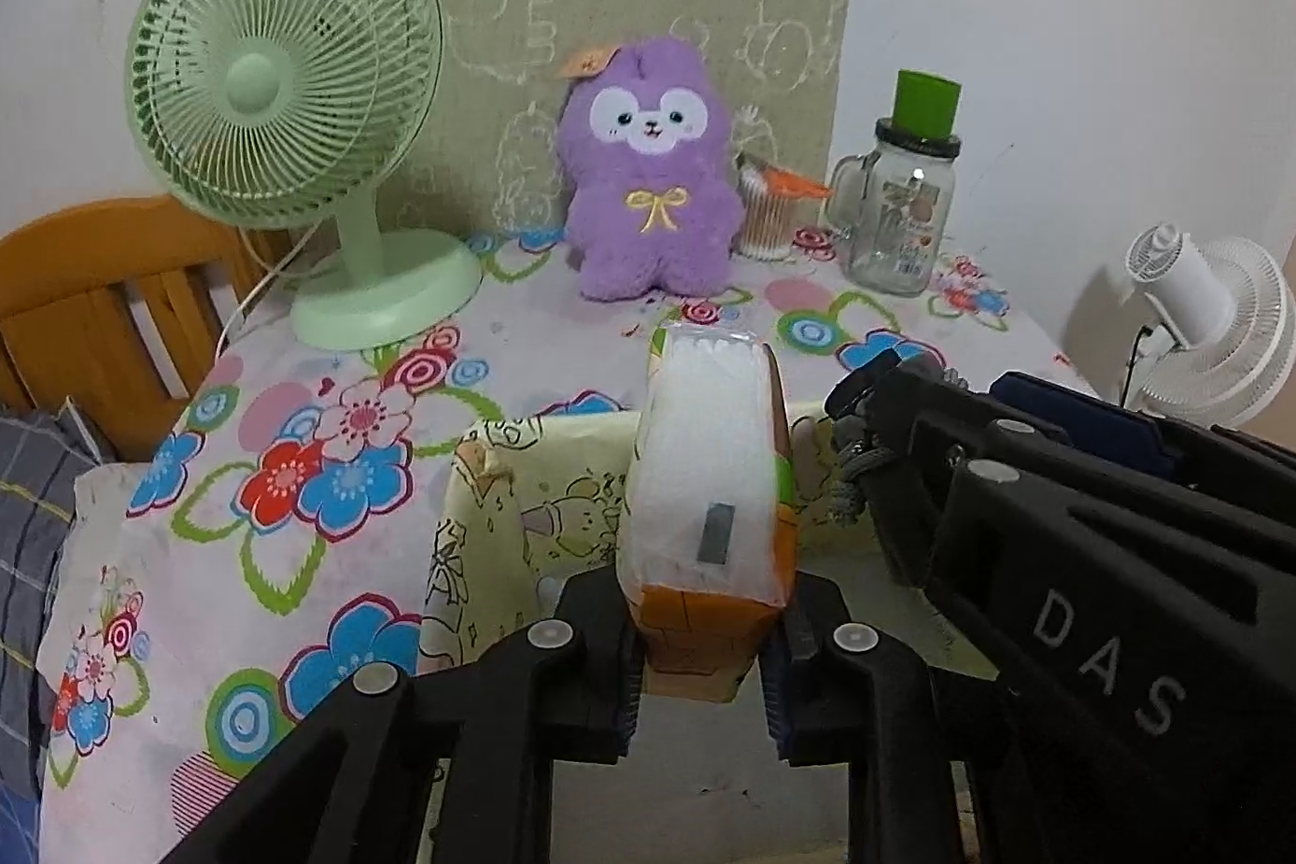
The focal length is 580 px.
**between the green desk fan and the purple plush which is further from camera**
the purple plush

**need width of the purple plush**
about 12.4 centimeters

